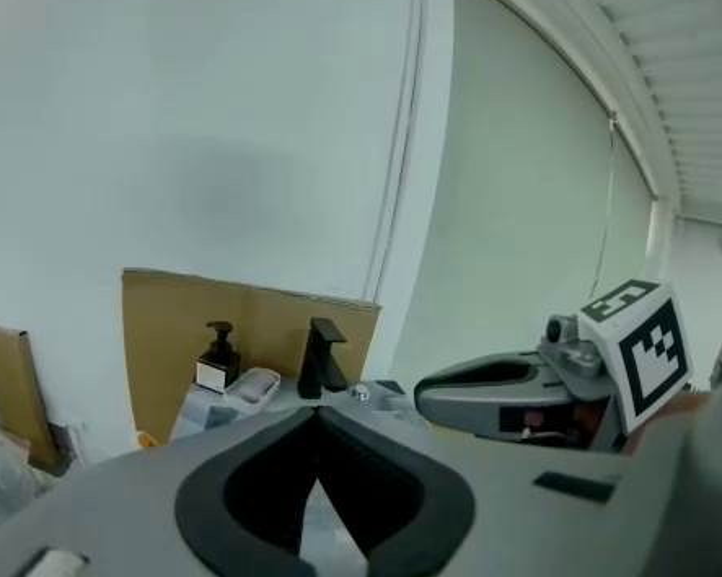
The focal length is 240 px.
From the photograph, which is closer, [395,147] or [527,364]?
[527,364]

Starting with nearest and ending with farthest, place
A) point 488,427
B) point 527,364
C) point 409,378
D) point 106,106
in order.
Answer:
point 488,427 → point 527,364 → point 106,106 → point 409,378

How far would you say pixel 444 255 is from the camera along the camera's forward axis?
79.9 cm

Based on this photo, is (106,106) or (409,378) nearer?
(106,106)

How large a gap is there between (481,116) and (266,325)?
98.0 centimetres

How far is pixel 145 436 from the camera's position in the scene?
201 mm

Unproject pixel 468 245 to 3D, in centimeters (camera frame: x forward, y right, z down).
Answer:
(83.1, 36.9, -14.5)

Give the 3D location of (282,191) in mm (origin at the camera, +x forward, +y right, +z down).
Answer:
(488, -162, -211)

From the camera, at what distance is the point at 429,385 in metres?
0.187

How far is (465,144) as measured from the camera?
0.752 metres

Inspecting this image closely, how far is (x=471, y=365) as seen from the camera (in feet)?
0.675

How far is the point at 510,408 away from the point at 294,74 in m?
0.666

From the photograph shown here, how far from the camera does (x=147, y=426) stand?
0.463 metres

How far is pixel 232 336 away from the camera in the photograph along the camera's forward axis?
0.496m

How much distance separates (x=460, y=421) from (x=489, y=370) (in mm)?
62

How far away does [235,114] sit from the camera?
409 mm

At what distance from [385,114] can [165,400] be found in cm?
90.7

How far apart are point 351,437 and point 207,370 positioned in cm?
43.6

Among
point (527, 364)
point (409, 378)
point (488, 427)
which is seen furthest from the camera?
point (409, 378)

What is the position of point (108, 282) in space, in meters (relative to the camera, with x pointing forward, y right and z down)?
(0.373, -0.557, -0.013)

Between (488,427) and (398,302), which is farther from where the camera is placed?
(398,302)

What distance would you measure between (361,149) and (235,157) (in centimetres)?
28.3

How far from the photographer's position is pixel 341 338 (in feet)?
1.431
